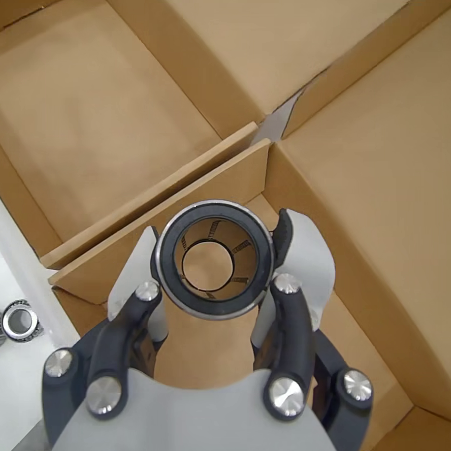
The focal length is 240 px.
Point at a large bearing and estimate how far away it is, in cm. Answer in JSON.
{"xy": [226, 224], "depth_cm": 10.7}
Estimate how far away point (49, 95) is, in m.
0.262
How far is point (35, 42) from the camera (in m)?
0.271
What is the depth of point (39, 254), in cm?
17.6
